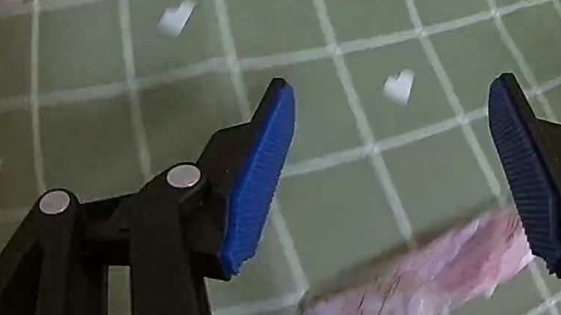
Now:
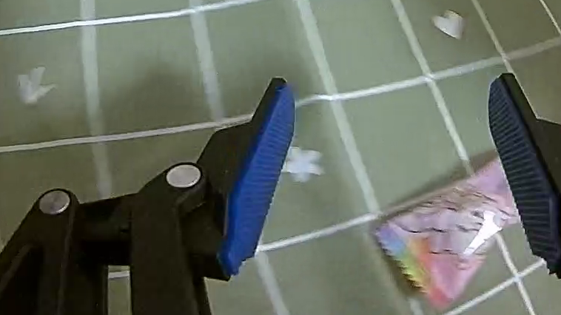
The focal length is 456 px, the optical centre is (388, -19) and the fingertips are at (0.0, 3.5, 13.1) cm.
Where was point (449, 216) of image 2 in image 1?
[383, 298]
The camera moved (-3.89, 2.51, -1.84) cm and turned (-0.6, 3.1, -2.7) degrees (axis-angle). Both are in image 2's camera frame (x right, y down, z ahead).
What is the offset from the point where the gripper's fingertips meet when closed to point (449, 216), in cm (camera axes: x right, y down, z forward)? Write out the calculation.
Same point in image 1: (383, 298)
Lens distortion: too large to triangulate
Depth by eye ~ 16.5 cm
Right of the camera ~ 2.5 cm
Down from the camera ~ 9.5 cm
Offset = (right, down, depth) - fingertips = (2.5, 9.5, 16.5) - (0.0, 3.5, 13.1) = (2.5, 6.0, 3.4) cm
Is that point where the fingertips would close? no
